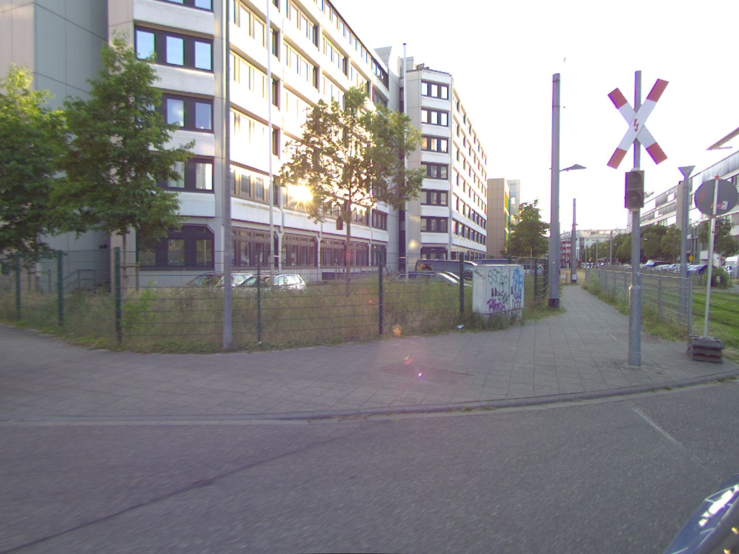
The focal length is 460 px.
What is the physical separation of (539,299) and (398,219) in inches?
1714

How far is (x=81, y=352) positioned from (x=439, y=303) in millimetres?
7225

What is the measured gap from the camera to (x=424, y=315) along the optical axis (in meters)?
10.2

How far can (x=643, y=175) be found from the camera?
6927 millimetres

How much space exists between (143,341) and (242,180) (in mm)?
21685

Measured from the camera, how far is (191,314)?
28.3 feet

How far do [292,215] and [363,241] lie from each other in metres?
15.3

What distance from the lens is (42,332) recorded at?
366 inches

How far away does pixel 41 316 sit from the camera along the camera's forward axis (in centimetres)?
1001

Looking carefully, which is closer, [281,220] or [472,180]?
[281,220]

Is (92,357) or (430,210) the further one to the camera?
(430,210)

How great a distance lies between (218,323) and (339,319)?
90.6 inches

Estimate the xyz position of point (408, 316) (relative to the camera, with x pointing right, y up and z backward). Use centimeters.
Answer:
(86, -83, -1002)

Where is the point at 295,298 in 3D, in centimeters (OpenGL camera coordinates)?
(-166, -46, -1023)

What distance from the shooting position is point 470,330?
10110 millimetres

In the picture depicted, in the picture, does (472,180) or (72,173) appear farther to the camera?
(472,180)

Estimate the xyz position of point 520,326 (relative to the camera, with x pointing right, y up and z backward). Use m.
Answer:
(3.48, -1.10, -10.76)

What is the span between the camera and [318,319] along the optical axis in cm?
893

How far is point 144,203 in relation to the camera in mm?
12215

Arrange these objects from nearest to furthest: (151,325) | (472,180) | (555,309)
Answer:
(151,325) → (555,309) → (472,180)

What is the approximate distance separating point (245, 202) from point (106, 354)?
67.6ft

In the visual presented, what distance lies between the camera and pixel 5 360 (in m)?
6.84

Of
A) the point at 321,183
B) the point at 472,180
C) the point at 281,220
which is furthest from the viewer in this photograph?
the point at 472,180
